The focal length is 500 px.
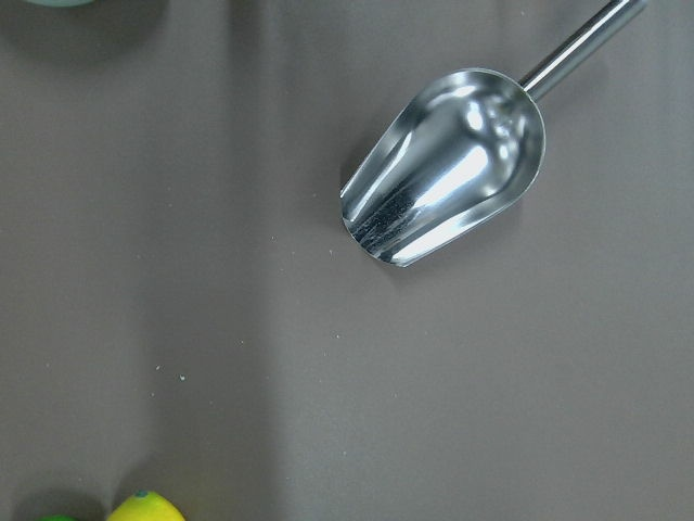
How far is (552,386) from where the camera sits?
0.376m

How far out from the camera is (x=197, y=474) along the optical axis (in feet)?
1.219

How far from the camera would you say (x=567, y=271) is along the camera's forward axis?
0.375 metres

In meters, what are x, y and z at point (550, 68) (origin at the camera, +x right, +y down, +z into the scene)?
(0.131, -0.124, 0.326)

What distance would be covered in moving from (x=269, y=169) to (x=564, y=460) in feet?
1.018

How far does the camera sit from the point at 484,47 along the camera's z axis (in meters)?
0.371

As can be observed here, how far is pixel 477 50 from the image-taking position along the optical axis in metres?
0.371

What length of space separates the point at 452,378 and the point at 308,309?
0.391 feet

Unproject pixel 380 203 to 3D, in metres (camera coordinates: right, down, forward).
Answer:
(0.022, -0.039, 0.353)

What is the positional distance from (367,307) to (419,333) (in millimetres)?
43

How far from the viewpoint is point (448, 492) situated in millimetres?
376

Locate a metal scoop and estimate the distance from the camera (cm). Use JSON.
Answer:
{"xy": [445, 185], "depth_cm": 34.8}

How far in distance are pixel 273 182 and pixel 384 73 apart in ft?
0.377

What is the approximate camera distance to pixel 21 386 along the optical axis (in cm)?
36.7

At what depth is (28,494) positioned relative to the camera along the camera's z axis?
0.369 metres
